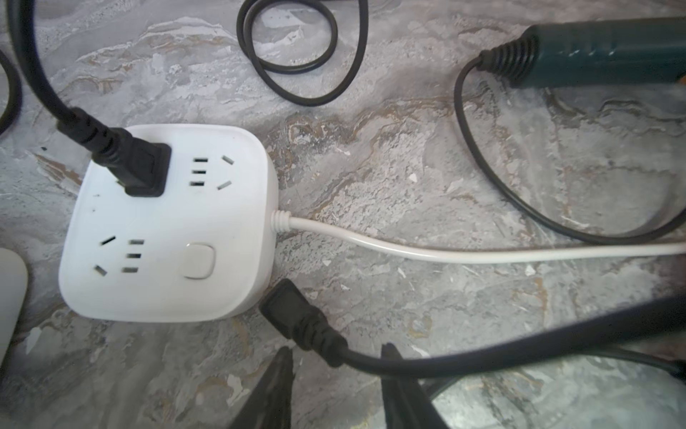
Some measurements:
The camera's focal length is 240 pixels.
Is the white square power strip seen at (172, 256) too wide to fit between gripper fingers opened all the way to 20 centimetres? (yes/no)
No
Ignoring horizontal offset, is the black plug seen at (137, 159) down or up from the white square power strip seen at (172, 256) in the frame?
Up
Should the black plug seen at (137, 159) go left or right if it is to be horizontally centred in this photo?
Right
